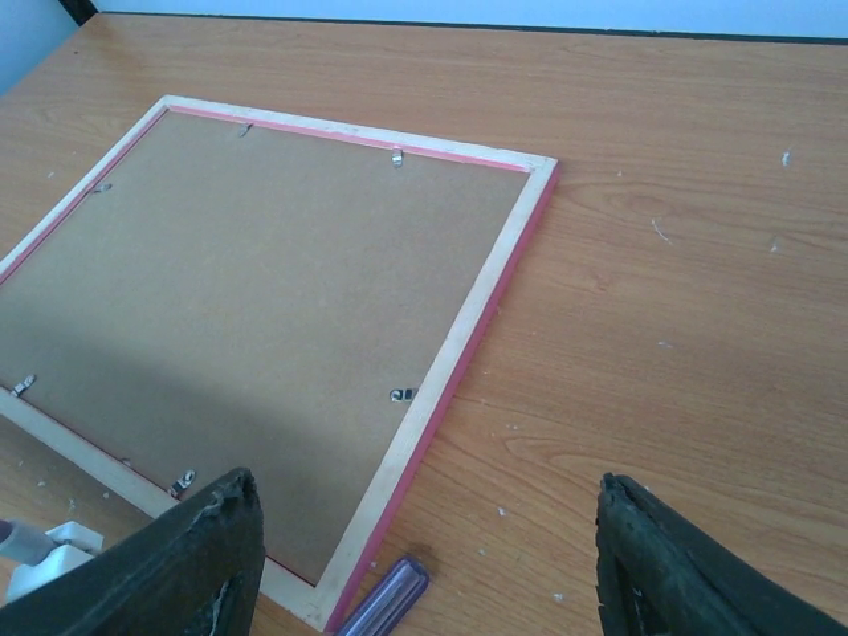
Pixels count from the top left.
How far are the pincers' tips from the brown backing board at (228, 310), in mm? Approximately 329mm.
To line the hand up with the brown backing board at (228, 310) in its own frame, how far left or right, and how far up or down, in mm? 151mm to the left, 104mm down.
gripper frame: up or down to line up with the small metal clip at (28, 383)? Down.
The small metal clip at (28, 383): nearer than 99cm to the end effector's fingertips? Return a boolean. true
